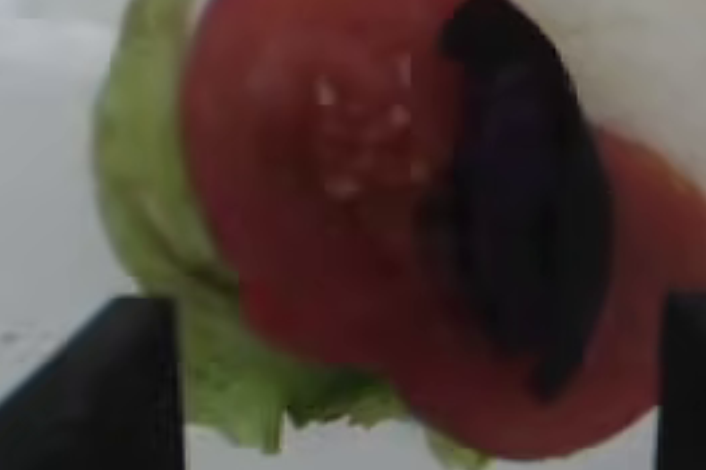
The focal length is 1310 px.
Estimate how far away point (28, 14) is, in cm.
19.8
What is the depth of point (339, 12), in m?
0.176
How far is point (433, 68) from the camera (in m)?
0.180
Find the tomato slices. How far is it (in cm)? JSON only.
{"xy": [318, 135], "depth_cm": 17.7}
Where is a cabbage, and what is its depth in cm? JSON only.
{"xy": [519, 189], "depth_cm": 17.0}
